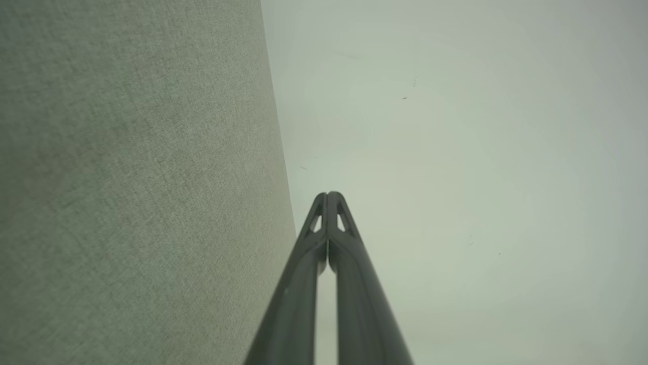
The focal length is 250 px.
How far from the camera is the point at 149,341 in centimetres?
16.2

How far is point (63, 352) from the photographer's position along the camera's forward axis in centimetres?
11.3

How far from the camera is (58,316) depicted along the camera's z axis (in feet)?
0.367

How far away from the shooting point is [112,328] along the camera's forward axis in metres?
0.139

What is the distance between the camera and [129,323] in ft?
0.492

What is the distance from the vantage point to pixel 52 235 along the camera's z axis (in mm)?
109

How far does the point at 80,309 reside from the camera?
0.123 meters

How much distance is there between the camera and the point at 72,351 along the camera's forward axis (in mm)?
117

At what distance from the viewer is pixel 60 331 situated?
0.369 ft
